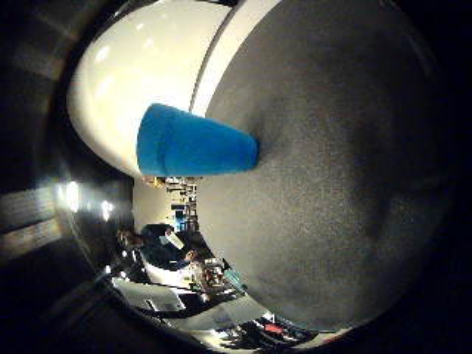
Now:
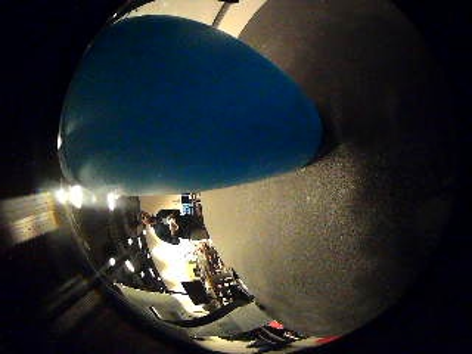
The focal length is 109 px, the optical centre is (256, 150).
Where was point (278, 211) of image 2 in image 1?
[242, 197]
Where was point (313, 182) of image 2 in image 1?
[255, 177]
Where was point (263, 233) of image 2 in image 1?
[237, 215]
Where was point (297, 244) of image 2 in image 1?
[251, 215]
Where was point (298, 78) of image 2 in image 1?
[253, 119]
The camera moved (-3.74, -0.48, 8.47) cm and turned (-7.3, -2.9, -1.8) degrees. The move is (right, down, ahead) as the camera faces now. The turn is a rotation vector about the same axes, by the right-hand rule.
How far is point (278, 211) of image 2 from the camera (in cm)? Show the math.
In image 1: (242, 197)
Lens distortion: too large to triangulate
Depth by eye ≈ 9.8 cm
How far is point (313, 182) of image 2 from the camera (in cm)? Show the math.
In image 1: (255, 177)
Lens distortion: too large to triangulate
Depth by eye ≈ 7.4 cm
